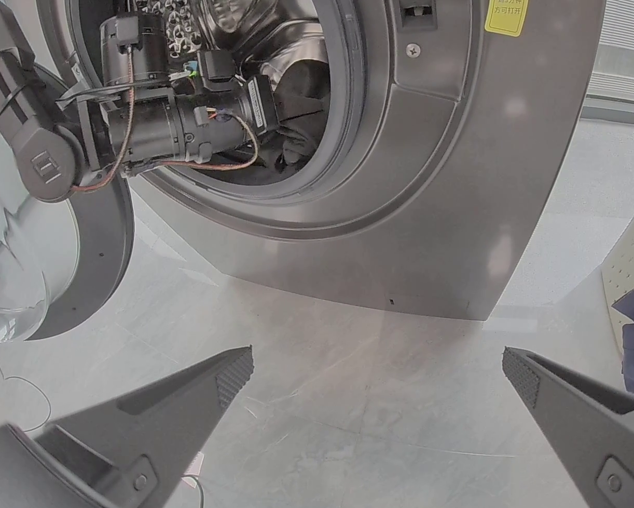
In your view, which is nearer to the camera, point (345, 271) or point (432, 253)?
point (432, 253)

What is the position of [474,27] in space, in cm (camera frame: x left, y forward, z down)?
(-7.3, 8.7, -10.9)

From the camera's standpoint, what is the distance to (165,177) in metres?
0.366

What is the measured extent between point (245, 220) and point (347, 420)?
361 millimetres

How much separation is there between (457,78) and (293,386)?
1.712ft

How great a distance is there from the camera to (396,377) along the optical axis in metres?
0.433

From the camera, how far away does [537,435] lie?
294mm

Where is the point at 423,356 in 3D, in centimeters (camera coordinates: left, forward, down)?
(-17.7, 43.5, 18.3)

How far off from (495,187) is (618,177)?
707mm

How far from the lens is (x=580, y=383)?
0.175 ft

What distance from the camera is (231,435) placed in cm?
47.6

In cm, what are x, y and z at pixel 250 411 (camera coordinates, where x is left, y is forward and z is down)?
(13.5, 48.9, 30.1)

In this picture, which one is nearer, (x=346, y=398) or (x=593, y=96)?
(x=346, y=398)

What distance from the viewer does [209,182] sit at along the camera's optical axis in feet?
1.052

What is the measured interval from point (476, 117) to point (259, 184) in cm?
23.6

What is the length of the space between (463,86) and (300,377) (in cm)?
51.0

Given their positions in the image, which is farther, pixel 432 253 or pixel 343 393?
pixel 343 393

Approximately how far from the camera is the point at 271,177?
0.302 metres

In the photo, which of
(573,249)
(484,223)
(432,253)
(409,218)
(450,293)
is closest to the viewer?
(484,223)

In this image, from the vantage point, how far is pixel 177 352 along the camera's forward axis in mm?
615

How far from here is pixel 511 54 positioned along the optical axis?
88mm

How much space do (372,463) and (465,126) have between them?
0.481 meters

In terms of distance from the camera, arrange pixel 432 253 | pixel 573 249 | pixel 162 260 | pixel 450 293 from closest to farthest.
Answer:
pixel 432 253 → pixel 450 293 → pixel 573 249 → pixel 162 260
